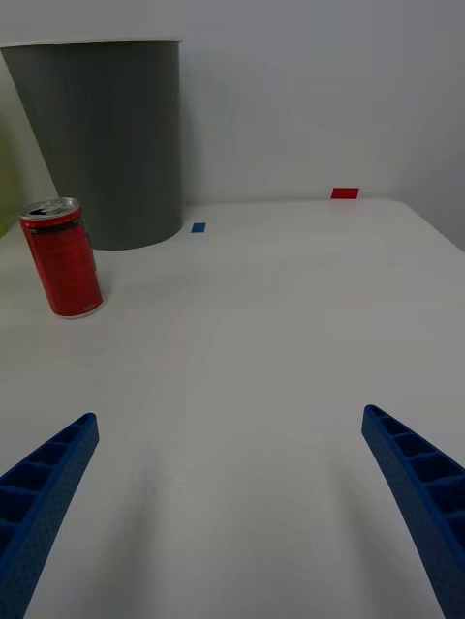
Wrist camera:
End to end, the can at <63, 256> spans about 4.4 inches.
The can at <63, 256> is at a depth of 13.1 inches.
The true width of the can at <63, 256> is 2.0 inches.
